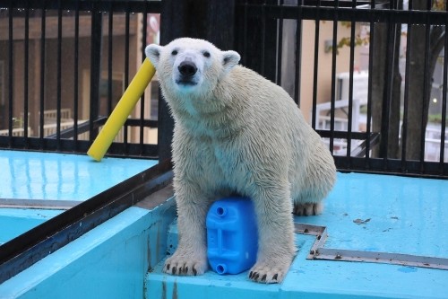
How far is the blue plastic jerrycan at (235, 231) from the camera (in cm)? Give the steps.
Edges: (230, 196), (234, 274)
Real size ≈ 31.5 cm
Size in pixels = √((234 - 230)² + (274 - 196)²) = 78 px
Focal length ≈ 1680 px
Distance from the camera = focal length × real size / size in pixels = 1680 × 31.5 / 78 = 678.5 cm
